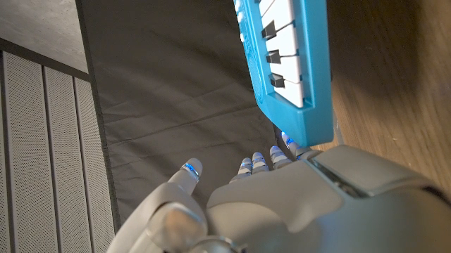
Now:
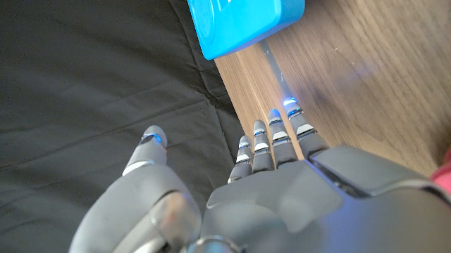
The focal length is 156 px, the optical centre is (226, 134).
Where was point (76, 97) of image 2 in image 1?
[164, 95]
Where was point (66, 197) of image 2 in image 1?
[156, 167]
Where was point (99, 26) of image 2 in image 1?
[181, 34]
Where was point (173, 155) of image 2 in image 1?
[226, 151]
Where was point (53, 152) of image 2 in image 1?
[150, 135]
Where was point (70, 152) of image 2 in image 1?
[159, 136]
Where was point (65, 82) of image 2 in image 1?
[158, 83]
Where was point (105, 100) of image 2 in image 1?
[181, 99]
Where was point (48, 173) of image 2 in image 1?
[147, 148]
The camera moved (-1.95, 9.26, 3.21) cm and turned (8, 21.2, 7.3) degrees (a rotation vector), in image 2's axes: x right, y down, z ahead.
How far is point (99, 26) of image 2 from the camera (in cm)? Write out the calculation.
Match in image 1: (181, 34)
Lens distortion: small, but non-square pixels can throw off triangulation
Depth by eye ≈ 54.7 cm
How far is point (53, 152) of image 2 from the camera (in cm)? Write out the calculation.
Match in image 1: (150, 135)
Lens distortion: small
With the camera's turn undone = (150, 135) rotated by (-8, -21.2, -7.3) degrees = (58, 179)
Shift in y = 179 - 152 = 27 px
Pixels from centre = 179 - 134 = 45 px
Depth = (focal length · move down - pixels from centre · move ahead) / shift = (156 · 9.26 - 45 · 3.21) / 27 = (1444.56 - 144.45) / 27 = 1300.11 / 27 = 48.2 cm
